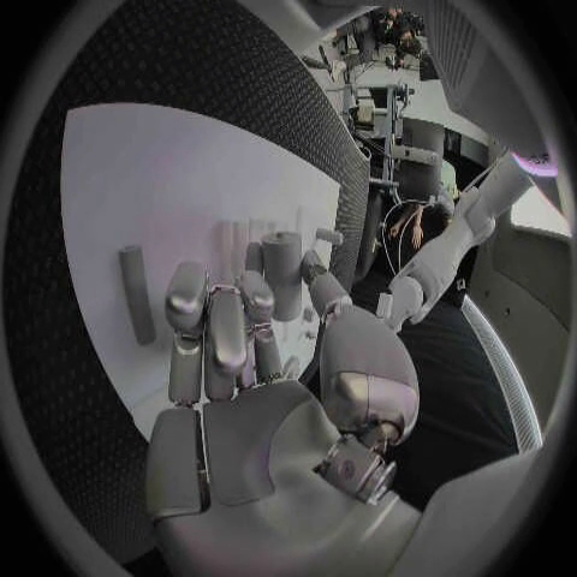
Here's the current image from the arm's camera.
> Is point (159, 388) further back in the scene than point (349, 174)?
No.
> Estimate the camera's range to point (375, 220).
The camera is 129.4 cm from point (375, 220).
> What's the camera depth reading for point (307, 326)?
Around 34.1 cm.
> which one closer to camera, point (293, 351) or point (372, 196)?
Going with point (293, 351).
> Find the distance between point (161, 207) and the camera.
About 8.3 cm.
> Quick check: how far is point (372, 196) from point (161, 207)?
I'd say 150.0 cm.
